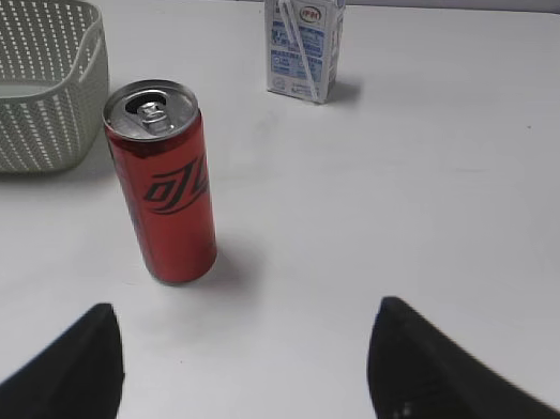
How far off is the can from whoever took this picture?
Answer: 31.2 cm
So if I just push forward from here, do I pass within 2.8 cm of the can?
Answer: nope
